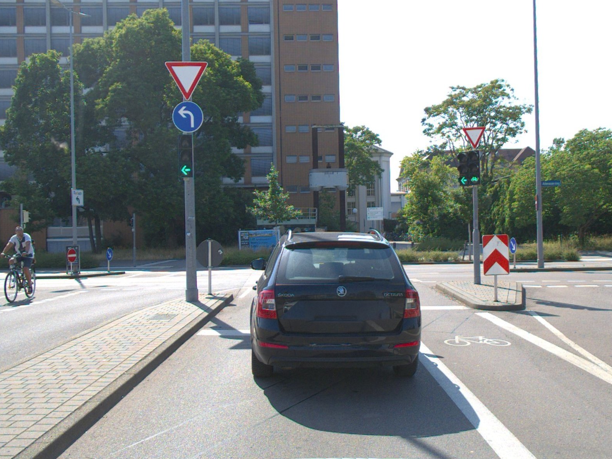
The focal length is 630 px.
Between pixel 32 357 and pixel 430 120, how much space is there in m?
63.7

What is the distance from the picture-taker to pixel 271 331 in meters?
5.56

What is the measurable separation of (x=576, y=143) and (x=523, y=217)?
6136mm

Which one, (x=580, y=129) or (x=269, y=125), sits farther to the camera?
(x=269, y=125)

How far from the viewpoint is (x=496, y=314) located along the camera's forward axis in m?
11.1

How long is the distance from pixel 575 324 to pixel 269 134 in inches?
2771

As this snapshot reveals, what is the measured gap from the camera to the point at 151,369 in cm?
663

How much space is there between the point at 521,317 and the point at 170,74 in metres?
7.94

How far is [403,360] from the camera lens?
5508 millimetres

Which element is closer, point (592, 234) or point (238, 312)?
point (238, 312)

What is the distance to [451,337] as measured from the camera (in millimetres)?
8749

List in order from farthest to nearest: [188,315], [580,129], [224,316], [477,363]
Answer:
[580,129] → [224,316] → [188,315] → [477,363]

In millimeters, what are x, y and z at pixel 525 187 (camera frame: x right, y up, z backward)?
(15556, 2803, -43944)

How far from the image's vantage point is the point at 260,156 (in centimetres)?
7832

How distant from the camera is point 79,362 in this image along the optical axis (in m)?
6.81

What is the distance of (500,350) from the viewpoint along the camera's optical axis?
310 inches

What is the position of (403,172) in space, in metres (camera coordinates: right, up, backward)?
(12.10, 6.77, -77.06)

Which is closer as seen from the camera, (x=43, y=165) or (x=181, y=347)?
(x=181, y=347)

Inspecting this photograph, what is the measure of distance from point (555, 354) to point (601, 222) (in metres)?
48.2

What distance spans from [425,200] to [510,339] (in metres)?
69.7

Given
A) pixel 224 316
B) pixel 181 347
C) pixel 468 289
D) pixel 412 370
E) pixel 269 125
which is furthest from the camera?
pixel 269 125

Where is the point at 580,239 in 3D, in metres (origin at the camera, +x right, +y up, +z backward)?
(20.07, -0.74, -45.24)

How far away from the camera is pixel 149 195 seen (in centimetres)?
4916
